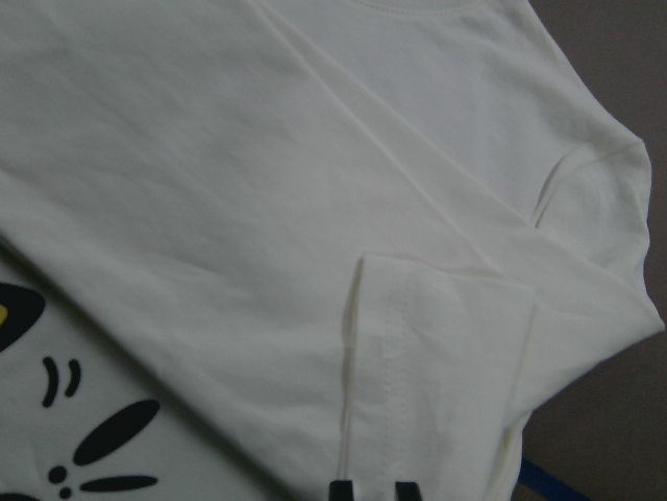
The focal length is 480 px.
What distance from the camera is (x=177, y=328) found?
164 mm

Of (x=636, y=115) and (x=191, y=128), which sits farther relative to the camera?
(x=636, y=115)

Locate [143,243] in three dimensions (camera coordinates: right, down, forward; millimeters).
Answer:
(-67, -2, 169)

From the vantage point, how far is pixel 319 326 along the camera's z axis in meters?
0.18

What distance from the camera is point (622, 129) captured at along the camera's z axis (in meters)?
0.26

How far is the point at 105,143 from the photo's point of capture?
174mm

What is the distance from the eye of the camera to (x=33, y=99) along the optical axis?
17.0cm

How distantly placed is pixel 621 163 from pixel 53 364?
10.86 inches

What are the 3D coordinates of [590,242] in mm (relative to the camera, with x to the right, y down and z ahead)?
(128, -3, 240)

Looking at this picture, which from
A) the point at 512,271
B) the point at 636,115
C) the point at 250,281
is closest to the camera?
the point at 250,281

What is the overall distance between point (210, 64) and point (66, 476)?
0.512ft

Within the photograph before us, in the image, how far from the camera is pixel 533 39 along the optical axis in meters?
0.26

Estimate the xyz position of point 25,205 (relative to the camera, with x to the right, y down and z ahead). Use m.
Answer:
(-0.103, -0.015, 0.159)

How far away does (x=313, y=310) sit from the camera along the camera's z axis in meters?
0.18

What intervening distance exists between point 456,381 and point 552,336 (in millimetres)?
56

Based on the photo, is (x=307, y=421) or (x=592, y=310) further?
(x=592, y=310)

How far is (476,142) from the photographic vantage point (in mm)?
235

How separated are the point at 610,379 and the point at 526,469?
65mm

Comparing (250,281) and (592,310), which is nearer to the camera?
(250,281)

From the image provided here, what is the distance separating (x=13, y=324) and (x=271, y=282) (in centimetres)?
8.4

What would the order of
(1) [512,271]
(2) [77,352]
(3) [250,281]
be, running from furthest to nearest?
(1) [512,271]
(3) [250,281]
(2) [77,352]

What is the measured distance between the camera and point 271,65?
0.21 m

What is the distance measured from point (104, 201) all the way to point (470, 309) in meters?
0.15
